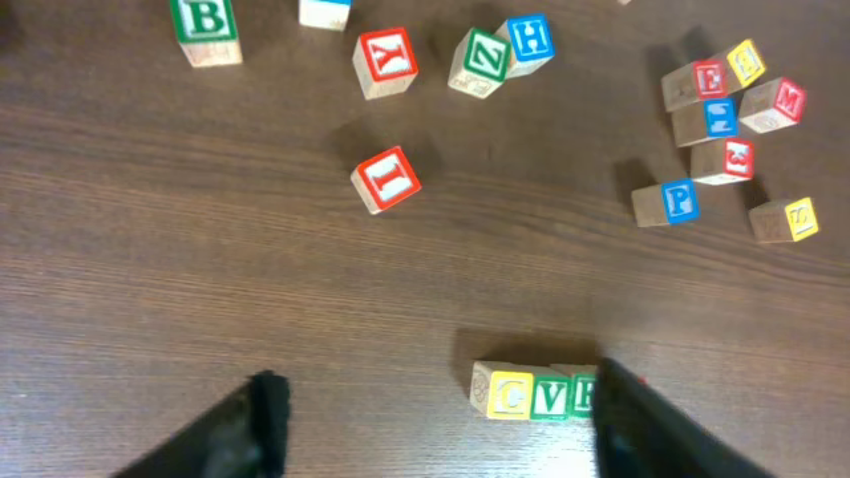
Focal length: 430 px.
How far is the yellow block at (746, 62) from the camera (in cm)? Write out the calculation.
Actual size ≈ 3.1 cm
Endpoints: (737, 46), (755, 78)
Apparent size = √((755 − 737)² + (78 − 46)²) = 37 px
Depth = focal length × actual size ÷ apparent size = 430 × 3.1 ÷ 37 = 36.0 cm
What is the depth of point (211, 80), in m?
0.26
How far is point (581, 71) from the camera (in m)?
0.34
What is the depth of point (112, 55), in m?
0.25
